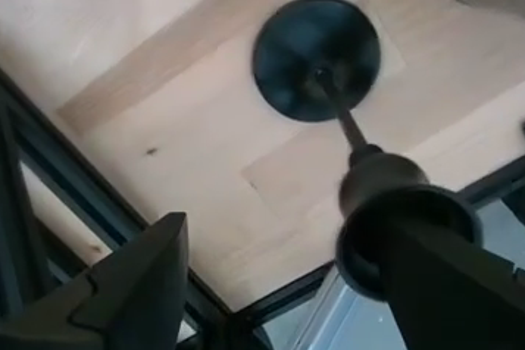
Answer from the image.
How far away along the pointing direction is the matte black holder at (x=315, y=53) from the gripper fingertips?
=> 16.0cm.
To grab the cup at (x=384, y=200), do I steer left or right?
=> Right.
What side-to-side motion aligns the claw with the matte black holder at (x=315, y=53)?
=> Right: 3.4cm.
